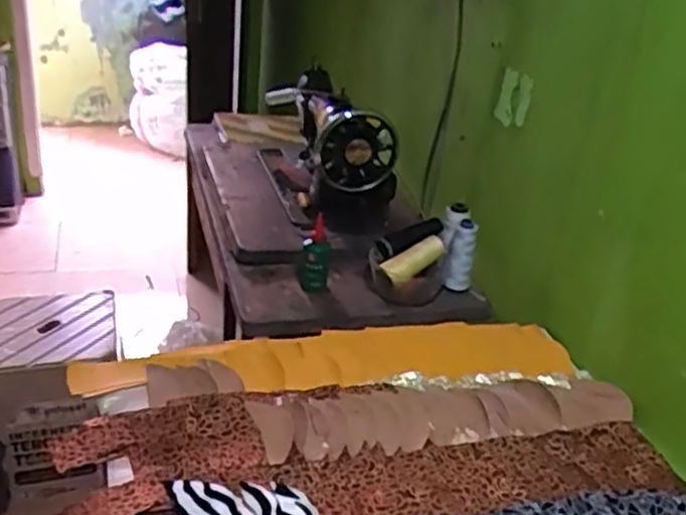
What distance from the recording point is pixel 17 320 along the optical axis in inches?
61.43

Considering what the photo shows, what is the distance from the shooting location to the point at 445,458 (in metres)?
0.799

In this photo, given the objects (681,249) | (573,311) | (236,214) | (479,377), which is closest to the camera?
(681,249)

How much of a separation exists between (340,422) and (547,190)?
0.509 m

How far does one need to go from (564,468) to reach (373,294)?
1.388 feet

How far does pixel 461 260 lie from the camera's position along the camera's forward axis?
1.147 metres

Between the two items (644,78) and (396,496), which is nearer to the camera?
(396,496)

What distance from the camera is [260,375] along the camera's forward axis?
2.890 feet

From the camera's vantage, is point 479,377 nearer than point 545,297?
Yes

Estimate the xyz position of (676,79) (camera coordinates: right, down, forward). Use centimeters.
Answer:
(38.0, -20.2, 82.8)

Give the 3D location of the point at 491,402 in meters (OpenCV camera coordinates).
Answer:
(0.180, 0.176, 0.880)

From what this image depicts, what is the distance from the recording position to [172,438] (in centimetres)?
77.6

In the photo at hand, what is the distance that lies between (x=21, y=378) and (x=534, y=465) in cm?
106.6

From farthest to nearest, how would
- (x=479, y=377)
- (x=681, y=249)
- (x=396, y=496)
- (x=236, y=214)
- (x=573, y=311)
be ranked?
(x=236, y=214)
(x=573, y=311)
(x=479, y=377)
(x=681, y=249)
(x=396, y=496)

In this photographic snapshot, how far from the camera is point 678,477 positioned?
2.658ft

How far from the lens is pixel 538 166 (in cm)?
112.7

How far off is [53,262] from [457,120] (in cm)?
181.2

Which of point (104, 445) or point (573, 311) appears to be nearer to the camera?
point (104, 445)

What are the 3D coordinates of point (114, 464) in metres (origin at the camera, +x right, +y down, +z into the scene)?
(-0.241, 0.218, 0.765)

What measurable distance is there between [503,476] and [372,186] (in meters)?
0.613

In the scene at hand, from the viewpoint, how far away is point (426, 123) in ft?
4.843

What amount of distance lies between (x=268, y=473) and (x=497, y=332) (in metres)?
0.403

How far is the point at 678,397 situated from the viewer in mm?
829
